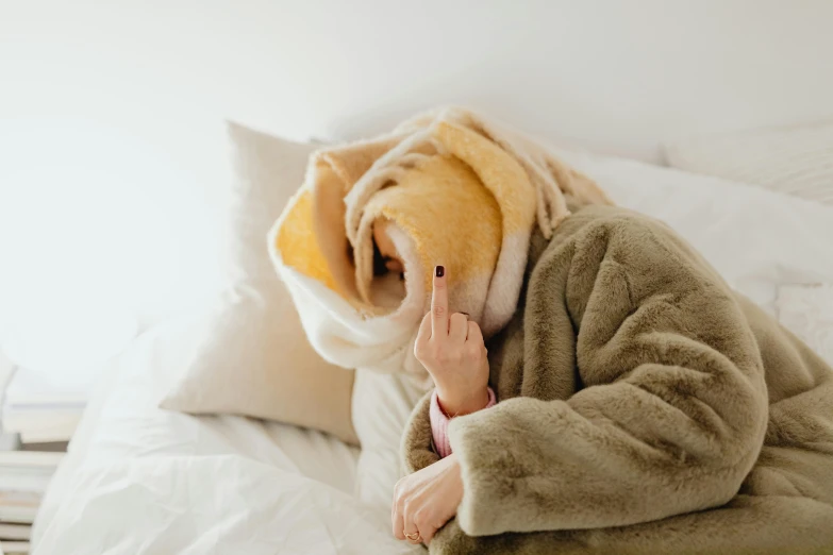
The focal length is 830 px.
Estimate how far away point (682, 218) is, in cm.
127.7
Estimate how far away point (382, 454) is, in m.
1.101
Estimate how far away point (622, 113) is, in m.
1.421
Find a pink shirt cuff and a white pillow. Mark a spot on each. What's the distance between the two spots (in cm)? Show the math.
Pink shirt cuff: at (444, 422), depth ~ 91.8 cm
White pillow: at (262, 313), depth ~ 120.3 cm
Offset across the image ~ 27.6 cm
Depth offset = 120.3 - 91.8 = 28.5 cm
Distance = sqrt(offset across the image**2 + depth offset**2) = sqrt(27.6**2 + 28.5**2) = 39.7 cm
